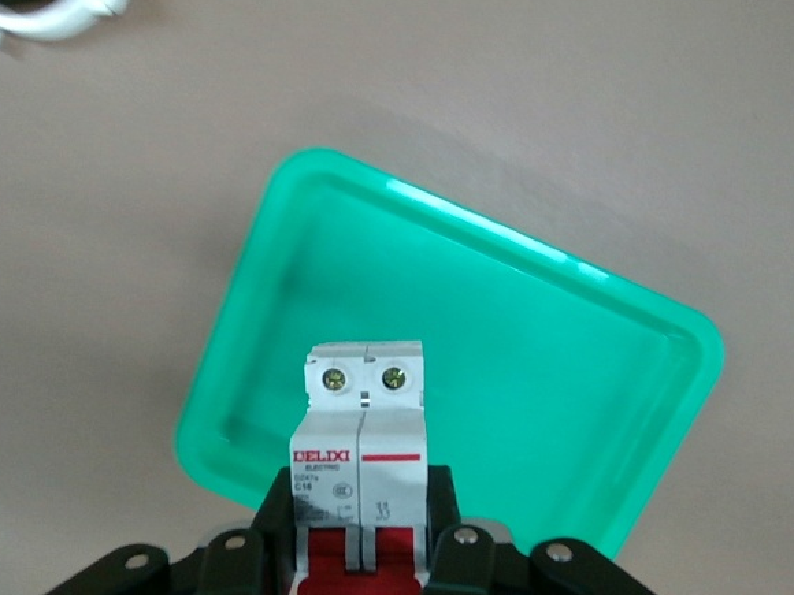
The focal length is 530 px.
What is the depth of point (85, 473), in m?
0.425
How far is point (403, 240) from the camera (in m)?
0.379
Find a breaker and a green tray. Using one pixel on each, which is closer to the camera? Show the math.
Breaker: at (360, 463), depth: about 13.8 cm
Green tray: at (570, 378), depth: about 39.0 cm
Compare the depths: 13.8 < 39.0
Closer: breaker
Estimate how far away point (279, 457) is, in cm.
41.1
